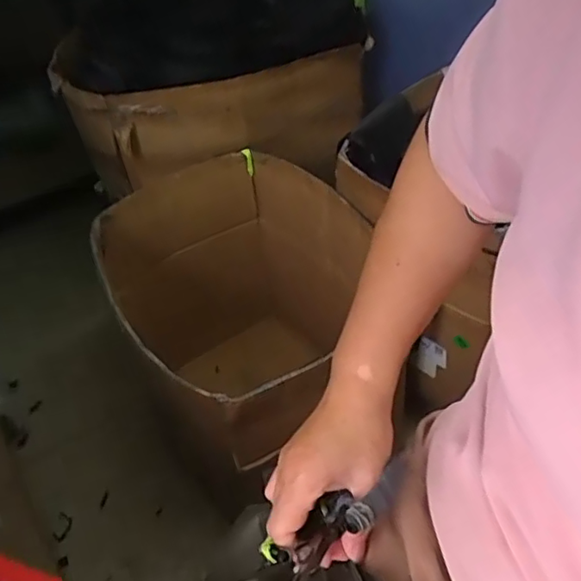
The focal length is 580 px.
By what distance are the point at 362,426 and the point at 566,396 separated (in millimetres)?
171

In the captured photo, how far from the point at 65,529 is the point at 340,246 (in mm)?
755

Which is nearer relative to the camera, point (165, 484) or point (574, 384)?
point (574, 384)

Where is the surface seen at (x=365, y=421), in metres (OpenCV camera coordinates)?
(0.052, 0.090, 0.395)

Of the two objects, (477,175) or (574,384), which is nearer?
(574,384)

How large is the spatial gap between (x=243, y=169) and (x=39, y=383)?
0.693 m

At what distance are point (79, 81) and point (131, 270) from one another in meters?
0.385

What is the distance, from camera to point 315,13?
1.370m

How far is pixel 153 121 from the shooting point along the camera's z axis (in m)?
1.178

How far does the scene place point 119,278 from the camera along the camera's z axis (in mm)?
1144

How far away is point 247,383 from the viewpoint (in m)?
1.356

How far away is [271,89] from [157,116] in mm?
243

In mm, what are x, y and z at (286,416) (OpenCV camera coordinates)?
(-6, 180, 822)

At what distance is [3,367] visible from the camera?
130.4 cm

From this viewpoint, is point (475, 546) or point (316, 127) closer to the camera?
point (475, 546)

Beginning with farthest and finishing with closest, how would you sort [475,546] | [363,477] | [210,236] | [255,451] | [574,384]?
[210,236], [255,451], [363,477], [475,546], [574,384]

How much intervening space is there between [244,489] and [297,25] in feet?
3.391

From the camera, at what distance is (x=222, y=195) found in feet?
3.842

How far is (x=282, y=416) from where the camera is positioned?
818mm

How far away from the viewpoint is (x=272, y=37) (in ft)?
4.186

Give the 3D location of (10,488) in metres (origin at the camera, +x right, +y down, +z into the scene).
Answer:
(-0.533, 0.377, 1.100)

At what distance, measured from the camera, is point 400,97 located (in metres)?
1.088

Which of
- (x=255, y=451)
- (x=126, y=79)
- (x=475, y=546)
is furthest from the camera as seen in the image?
(x=126, y=79)
